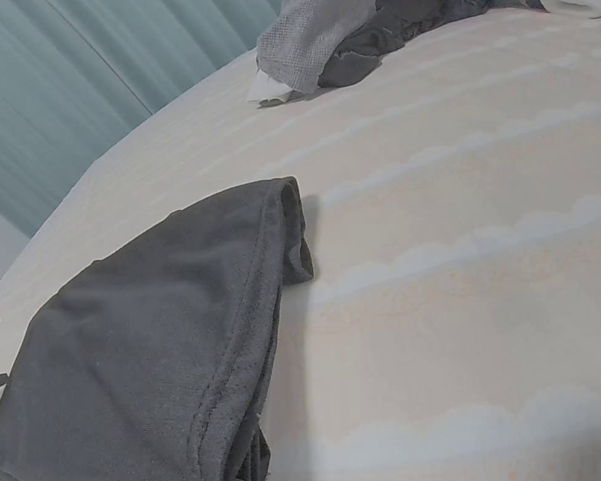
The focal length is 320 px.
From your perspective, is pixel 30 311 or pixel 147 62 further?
pixel 147 62

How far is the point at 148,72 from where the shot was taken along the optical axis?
4.746 ft

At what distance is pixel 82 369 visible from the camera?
0.161 meters

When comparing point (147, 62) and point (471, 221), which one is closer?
point (471, 221)

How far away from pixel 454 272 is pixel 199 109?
70.7 cm

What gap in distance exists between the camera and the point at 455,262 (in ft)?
0.441

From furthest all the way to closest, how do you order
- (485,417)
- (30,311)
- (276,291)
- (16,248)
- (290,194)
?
1. (16,248)
2. (30,311)
3. (290,194)
4. (276,291)
5. (485,417)

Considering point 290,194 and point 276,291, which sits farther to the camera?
point 290,194

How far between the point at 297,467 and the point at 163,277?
0.145m

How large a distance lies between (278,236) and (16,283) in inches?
31.15

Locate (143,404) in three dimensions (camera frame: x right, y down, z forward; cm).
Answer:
(-7.1, 7.5, 12.2)

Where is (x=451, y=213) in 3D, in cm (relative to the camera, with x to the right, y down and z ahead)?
(7.3, -1.5, 15.6)

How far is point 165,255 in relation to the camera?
0.673 feet

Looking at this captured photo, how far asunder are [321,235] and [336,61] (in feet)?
0.787

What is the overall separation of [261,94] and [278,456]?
0.398 meters

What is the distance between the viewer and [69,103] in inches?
58.01

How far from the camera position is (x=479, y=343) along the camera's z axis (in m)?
0.105

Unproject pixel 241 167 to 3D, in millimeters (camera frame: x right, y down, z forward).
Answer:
(-55, -72, 310)

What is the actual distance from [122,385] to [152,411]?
33 mm

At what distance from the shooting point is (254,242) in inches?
6.65

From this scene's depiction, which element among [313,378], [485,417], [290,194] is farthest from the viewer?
[290,194]

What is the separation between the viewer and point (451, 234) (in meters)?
0.146

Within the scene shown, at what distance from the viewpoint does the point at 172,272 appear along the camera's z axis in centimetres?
19.1
